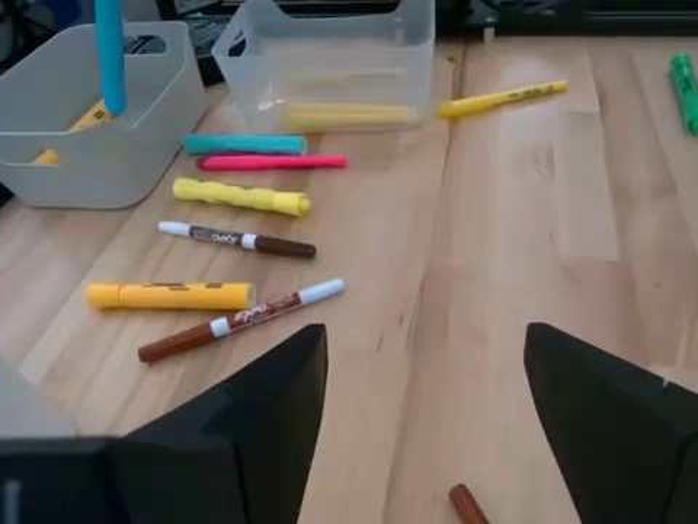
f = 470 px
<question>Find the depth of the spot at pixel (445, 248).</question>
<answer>13.3 inches</answer>
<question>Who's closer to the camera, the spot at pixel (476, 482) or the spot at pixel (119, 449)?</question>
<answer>The spot at pixel (119, 449)</answer>
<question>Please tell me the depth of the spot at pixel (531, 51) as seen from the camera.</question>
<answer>20.3 inches</answer>
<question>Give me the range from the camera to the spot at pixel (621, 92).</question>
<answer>17.4 inches</answer>
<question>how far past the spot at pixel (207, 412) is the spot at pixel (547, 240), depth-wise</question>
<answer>10.4 inches</answer>
